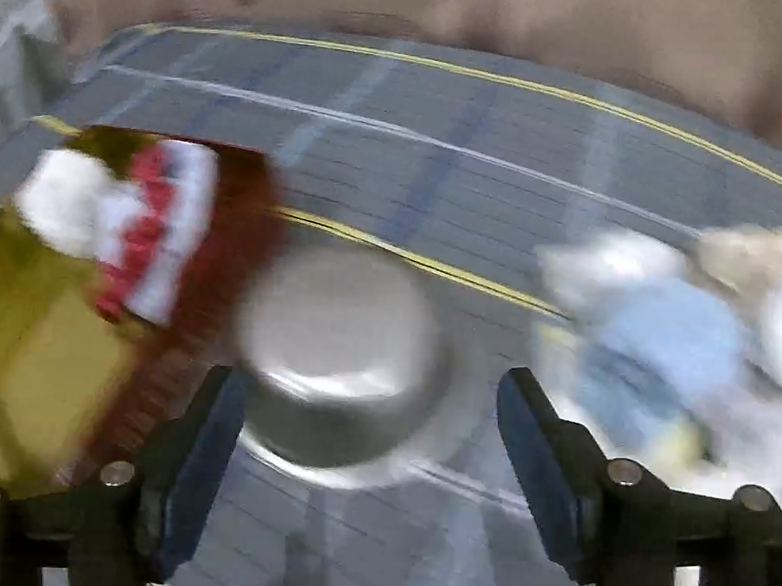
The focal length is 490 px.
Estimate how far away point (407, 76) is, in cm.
41.2
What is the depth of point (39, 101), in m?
0.739
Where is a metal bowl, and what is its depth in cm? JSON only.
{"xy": [365, 389], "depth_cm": 18.4}
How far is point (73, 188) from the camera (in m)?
0.268
